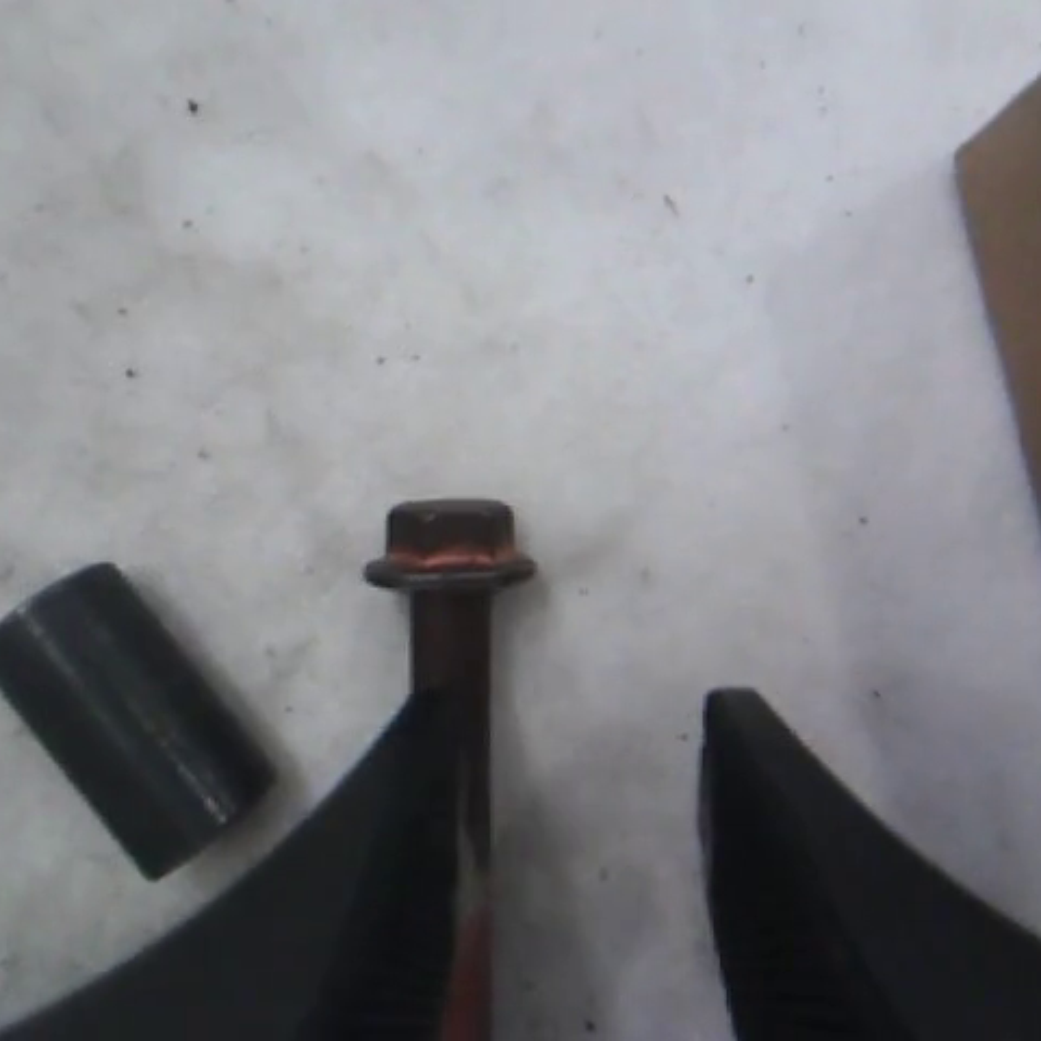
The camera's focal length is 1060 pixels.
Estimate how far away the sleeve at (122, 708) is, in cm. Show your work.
True size ≈ 3.4 cm
Endpoints: (33, 594), (221, 833)
Size in pixels = √((221 − 33)² + (833 − 594)²) = 304 px
Depth = focal length × true size ÷ size in pixels = 1060 × 3.4 ÷ 304 = 11.9 cm
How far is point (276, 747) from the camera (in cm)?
13.5
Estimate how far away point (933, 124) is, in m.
0.141
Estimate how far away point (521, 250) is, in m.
0.138
